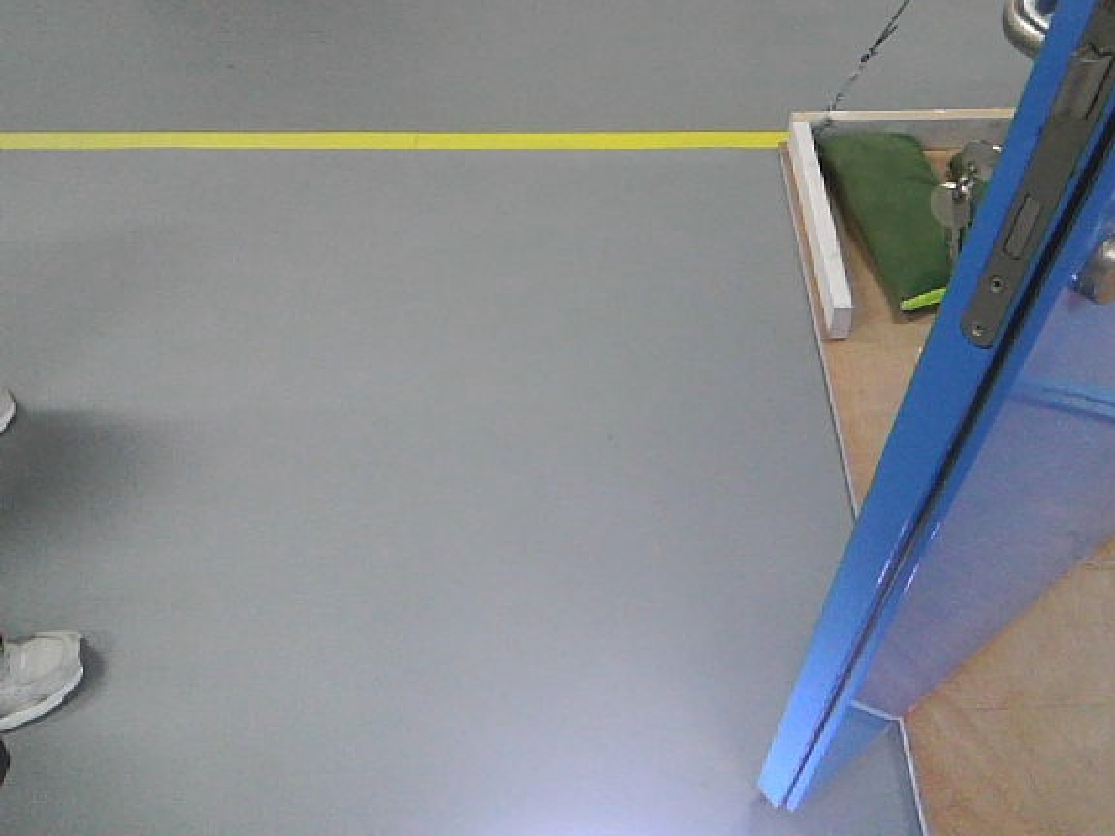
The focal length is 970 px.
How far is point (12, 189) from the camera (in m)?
1.994
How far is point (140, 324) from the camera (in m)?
1.765
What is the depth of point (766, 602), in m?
1.382
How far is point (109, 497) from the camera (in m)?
1.512
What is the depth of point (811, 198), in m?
1.822
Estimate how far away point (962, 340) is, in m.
0.517
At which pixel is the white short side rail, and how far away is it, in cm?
(817, 208), 179.4 cm
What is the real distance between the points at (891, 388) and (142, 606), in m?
1.204
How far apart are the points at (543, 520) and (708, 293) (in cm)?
55.1
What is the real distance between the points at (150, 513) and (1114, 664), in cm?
143.3
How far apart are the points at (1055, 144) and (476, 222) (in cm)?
157.2
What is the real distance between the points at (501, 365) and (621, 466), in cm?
29.2
